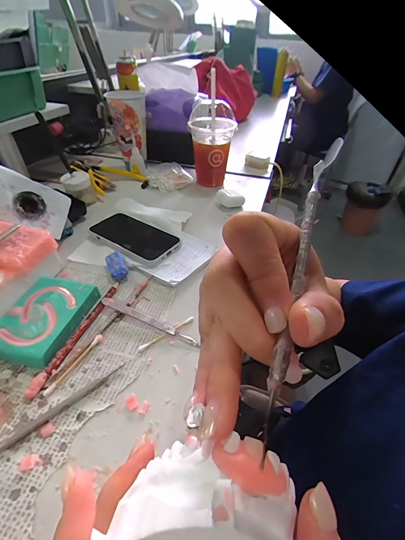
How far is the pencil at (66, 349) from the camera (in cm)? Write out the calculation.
Edges: (119, 283), (24, 397)
Actual span across the view ~ 16.5 cm
Span in pixels = sqrt((119 - 24)**2 + (397 - 283)**2) = 148 px
Focal length ~ 270 px
Distance from the camera = focal length * actual span / span in pixels = 270 * 16.5 / 148 = 30.1 cm
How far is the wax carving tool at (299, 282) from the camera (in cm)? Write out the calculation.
Edges: (338, 138), (260, 467)
Actual span across the view ~ 16.3 cm
Span in pixels = sqrt((338 - 260)**2 + (467 - 138)**2) = 338 px
Distance from the camera = focal length * actual span / span in pixels = 270 * 16.3 / 338 = 13.0 cm
